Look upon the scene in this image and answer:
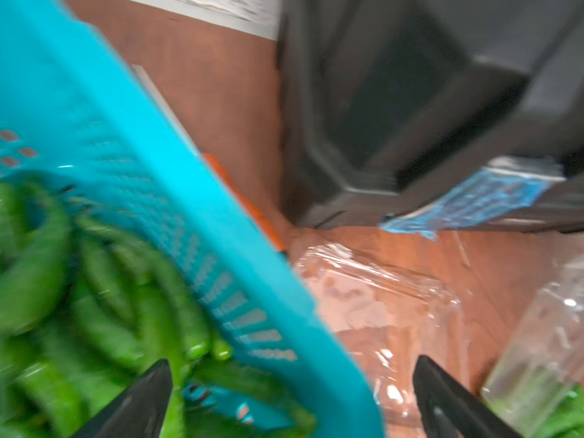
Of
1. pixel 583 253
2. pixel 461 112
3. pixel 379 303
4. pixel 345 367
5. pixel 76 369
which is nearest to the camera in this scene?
pixel 461 112

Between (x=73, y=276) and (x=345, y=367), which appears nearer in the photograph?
(x=345, y=367)

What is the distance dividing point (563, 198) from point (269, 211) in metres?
0.183

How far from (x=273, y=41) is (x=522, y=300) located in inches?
14.21

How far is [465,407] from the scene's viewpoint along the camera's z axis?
66 mm

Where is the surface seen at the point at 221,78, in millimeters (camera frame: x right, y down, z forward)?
(-64, -120, 228)

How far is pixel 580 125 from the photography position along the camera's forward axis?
0.082m

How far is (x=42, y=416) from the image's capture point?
117mm

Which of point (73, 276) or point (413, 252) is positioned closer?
point (73, 276)

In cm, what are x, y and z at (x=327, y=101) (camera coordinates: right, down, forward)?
(1.4, -4.5, 10.0)

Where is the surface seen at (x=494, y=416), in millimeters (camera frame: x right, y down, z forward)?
(54, 49, 63)

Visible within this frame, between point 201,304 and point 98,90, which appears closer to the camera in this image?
point 98,90

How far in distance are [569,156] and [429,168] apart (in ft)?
0.211

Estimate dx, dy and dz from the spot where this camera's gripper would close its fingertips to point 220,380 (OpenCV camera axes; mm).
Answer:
(-43, 34, 45)

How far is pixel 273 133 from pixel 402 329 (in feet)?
0.660

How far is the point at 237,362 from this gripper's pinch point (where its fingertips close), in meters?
0.070

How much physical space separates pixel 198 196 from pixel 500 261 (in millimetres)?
313

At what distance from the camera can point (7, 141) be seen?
0.152 meters

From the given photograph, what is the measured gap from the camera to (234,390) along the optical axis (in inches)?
5.41

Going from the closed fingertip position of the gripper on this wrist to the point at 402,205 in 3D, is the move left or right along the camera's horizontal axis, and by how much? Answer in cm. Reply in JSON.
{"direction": "right", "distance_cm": 5.1}

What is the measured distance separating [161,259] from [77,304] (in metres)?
0.045

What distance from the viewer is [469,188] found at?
101 millimetres

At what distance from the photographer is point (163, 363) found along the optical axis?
88 millimetres

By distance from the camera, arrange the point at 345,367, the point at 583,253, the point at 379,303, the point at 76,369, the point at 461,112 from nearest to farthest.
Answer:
the point at 461,112
the point at 345,367
the point at 76,369
the point at 379,303
the point at 583,253

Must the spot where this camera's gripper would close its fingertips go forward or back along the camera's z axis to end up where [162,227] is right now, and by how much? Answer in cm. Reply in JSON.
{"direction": "forward", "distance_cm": 3.4}

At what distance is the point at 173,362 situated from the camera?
129 mm

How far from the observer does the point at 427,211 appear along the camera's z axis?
0.392ft
